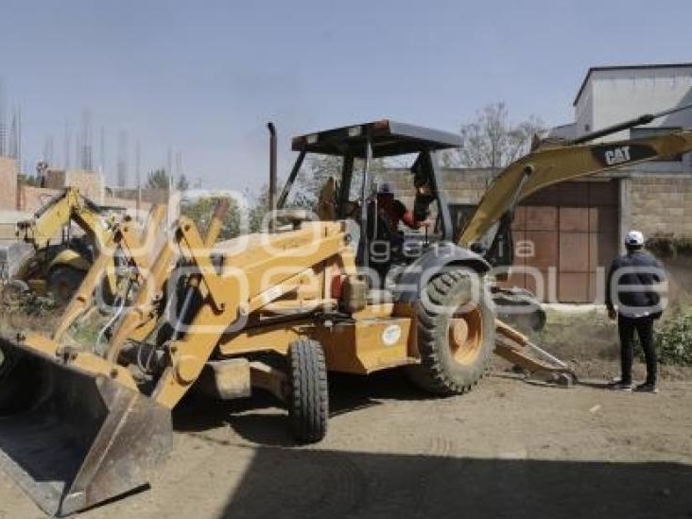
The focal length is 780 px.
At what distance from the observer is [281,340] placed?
654cm

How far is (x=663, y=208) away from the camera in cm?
1629

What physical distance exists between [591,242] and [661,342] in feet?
23.8

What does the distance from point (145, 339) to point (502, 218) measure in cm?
450

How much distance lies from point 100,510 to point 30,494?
45cm

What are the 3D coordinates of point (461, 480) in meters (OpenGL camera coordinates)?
(0.78, -1.48, -5.19)

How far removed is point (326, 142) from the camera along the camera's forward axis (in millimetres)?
7799

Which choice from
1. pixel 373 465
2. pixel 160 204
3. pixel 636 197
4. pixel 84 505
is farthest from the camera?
pixel 636 197

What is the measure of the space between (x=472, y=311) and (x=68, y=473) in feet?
14.3

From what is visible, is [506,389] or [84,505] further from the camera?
[506,389]

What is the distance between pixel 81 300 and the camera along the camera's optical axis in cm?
620

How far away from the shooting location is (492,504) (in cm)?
473

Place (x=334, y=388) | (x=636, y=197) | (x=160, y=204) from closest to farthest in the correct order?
(x=160, y=204)
(x=334, y=388)
(x=636, y=197)

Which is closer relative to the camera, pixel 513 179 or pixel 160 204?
pixel 160 204

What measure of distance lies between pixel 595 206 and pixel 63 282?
10776mm

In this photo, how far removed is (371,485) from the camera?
16.8 feet

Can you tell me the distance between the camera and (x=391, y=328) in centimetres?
693

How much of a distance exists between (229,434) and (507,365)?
13.9 feet

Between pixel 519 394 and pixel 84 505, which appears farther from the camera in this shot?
pixel 519 394

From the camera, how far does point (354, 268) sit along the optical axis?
7.12m

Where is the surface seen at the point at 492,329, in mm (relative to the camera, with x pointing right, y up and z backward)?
(1511, -723, -8001)

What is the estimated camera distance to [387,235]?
25.4ft

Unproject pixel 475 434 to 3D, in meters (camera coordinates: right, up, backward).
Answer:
(1.06, -1.43, -6.33)
